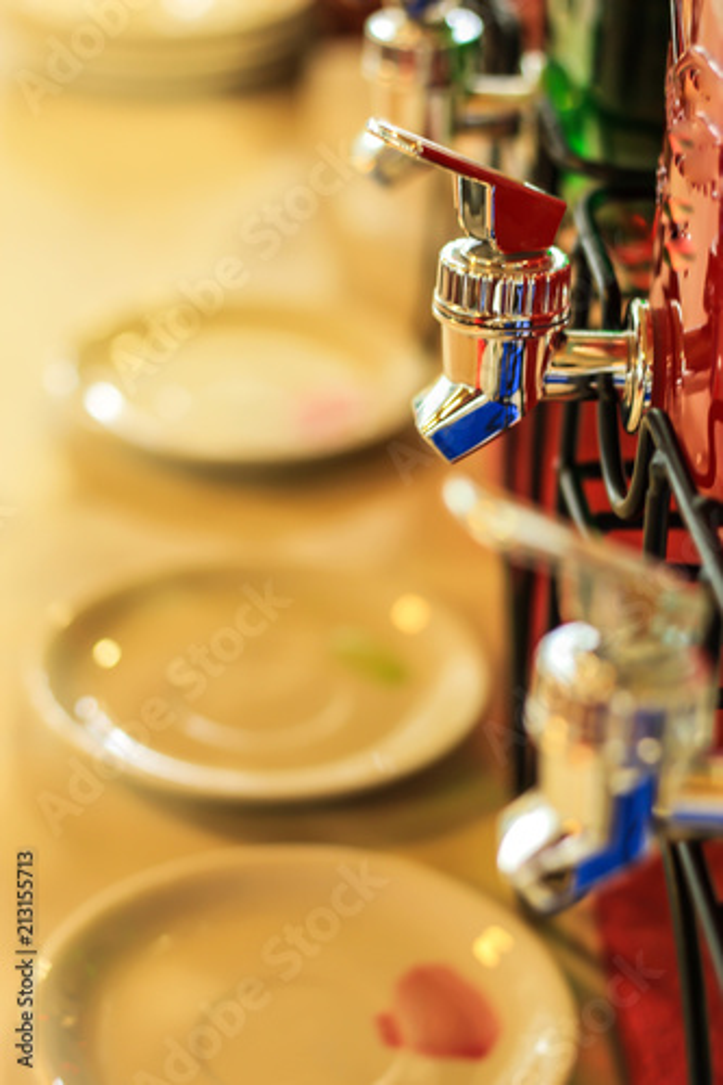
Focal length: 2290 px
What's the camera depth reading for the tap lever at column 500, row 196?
The depth is 50.1 cm.
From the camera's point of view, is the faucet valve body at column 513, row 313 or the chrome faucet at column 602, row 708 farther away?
The faucet valve body is further away.
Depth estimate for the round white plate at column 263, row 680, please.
73.5 cm, roughly.
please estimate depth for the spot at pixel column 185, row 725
About 70.3 cm.
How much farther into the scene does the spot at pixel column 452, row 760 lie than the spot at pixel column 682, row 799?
My estimate is 25.5 cm.
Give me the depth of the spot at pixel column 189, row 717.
That's 70.8 cm.
